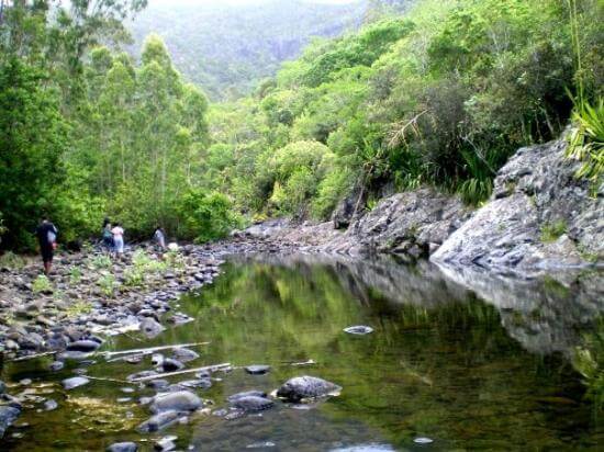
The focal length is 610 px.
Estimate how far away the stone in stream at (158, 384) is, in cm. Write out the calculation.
Edge pixels: (146, 385), (169, 383)
Real size ≈ 27.9 cm
Size in pixels = √((169 - 146)² + (385 - 383)²) = 23 px
Distance = focal length × real size / size in pixels = 610 × 27.9 / 23 = 740.0 cm
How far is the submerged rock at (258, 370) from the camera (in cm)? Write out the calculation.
Edge pixels: (244, 369), (269, 369)
Real size ≈ 32.3 cm
Size in pixels = 269 - 244 = 25 px
Distance = focal length × real size / size in pixels = 610 × 32.3 / 25 = 788.1 cm
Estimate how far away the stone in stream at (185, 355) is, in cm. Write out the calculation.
Edge pixels: (172, 353), (199, 355)
Real size ≈ 38.9 cm
Size in pixels = √((199 - 172)² + (355 - 353)²) = 27 px
Distance = focal length × real size / size in pixels = 610 × 38.9 / 27 = 878.9 cm
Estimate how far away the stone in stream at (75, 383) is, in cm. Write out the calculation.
Edge pixels: (62, 385), (88, 378)
Real size ≈ 33.1 cm
Size in pixels = √((88 - 62)² + (385 - 378)²) = 27 px
Distance = focal length × real size / size in pixels = 610 × 33.1 / 27 = 747.8 cm
